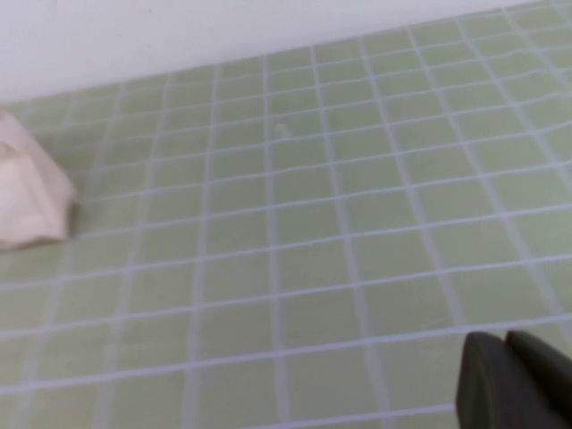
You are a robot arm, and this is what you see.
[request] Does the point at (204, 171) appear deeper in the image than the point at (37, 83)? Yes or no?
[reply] No.
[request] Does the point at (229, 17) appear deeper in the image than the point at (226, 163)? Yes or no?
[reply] Yes.
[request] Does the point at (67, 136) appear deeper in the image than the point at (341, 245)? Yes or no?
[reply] Yes.
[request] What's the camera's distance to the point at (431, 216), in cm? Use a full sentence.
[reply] The distance between the camera and the point at (431, 216) comes out to 35.1cm.
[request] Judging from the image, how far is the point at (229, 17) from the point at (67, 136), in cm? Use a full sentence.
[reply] As the crow flies, the point at (229, 17) to the point at (67, 136) is 19.4cm.
